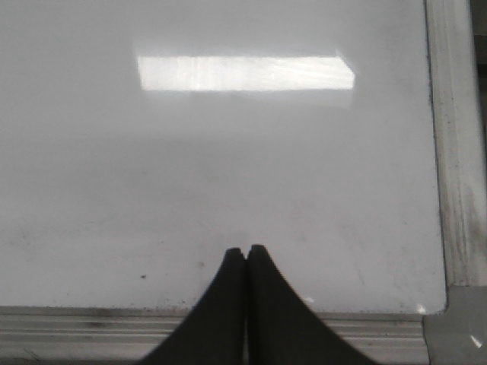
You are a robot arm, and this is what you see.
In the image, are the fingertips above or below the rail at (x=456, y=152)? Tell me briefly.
In the image, the fingertips are below the rail at (x=456, y=152).
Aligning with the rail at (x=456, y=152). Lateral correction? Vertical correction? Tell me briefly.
About 0.089 meters right and 0.024 meters up.
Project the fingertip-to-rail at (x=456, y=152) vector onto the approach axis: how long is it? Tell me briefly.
0.052 meters or so.
